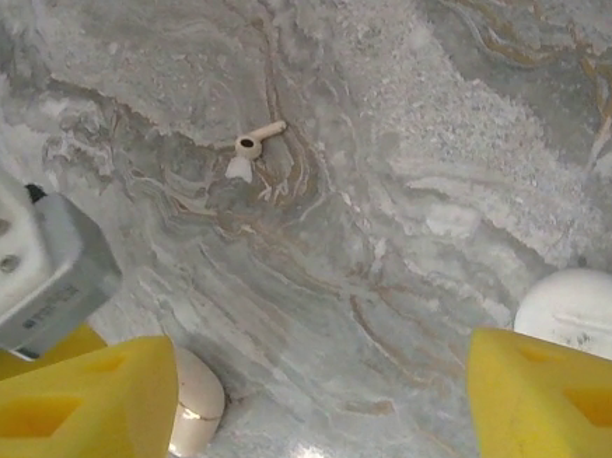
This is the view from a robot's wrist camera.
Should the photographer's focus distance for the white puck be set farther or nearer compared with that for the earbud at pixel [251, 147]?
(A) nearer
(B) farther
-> A
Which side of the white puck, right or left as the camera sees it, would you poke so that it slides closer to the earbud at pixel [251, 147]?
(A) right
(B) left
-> A
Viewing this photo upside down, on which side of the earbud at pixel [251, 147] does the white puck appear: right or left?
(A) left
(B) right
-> A
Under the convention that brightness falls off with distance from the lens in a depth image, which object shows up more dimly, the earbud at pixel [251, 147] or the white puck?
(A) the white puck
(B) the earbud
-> B
